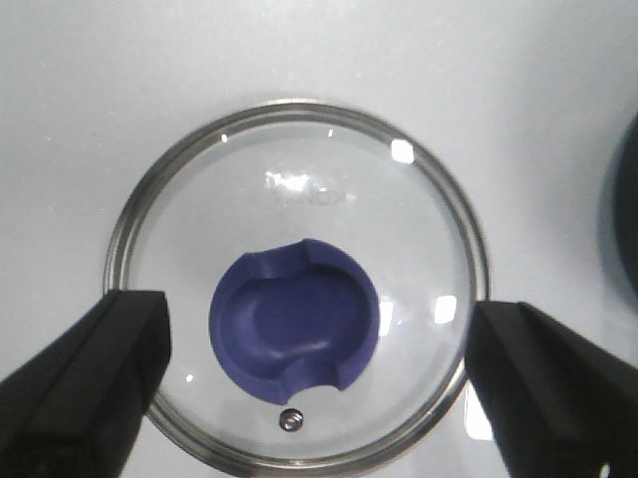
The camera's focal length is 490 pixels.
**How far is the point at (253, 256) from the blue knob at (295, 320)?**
1.1 inches

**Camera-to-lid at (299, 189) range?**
8.9 inches

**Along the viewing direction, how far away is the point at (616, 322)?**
8.9 inches

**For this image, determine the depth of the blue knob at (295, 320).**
7.0 inches

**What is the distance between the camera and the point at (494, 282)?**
8.9 inches

